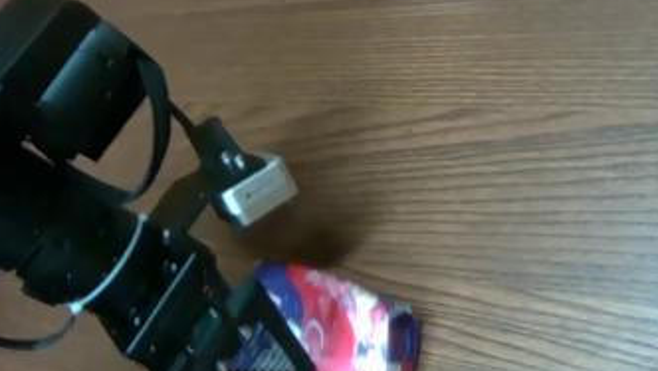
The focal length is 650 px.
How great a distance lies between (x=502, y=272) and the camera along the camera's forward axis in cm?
40.7

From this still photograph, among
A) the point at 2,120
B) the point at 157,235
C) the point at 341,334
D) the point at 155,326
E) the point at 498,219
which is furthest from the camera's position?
the point at 498,219

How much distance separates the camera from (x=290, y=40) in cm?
55.7

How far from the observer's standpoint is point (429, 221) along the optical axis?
0.444m

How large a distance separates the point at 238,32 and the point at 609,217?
14.24 inches

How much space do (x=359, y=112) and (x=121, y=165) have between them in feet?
0.831

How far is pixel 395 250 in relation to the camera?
45.2 cm

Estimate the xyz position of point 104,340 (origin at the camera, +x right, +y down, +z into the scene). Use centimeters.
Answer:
(-19.5, 13.6, 58.2)

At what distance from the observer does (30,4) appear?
0.303 m

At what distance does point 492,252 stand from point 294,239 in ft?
0.524

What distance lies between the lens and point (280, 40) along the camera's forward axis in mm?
562

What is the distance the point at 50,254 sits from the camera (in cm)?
32.0

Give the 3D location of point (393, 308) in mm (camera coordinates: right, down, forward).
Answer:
(41, 76, 394)

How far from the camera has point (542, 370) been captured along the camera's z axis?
37.6 centimetres

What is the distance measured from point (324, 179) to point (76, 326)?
0.921ft

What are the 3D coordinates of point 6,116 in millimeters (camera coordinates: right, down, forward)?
(-136, -29, 294)

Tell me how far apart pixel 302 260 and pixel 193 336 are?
17.0cm

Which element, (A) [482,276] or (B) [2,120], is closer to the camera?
(B) [2,120]

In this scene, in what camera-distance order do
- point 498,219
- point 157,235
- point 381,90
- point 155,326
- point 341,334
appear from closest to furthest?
point 155,326 → point 157,235 → point 341,334 → point 498,219 → point 381,90

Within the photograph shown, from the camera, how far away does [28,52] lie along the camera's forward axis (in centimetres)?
29.2

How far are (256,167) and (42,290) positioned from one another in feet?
0.407

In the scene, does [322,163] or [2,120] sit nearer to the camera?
[2,120]

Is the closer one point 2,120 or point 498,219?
point 2,120
